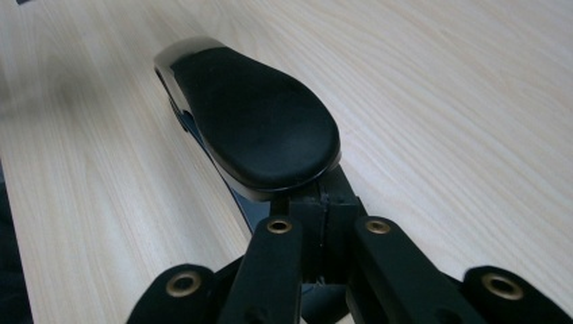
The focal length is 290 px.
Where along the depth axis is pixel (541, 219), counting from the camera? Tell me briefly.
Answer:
8.3 inches.
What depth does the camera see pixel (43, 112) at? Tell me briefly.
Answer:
11.3 inches.
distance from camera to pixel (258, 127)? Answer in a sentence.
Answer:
I'd estimate 4.1 inches.
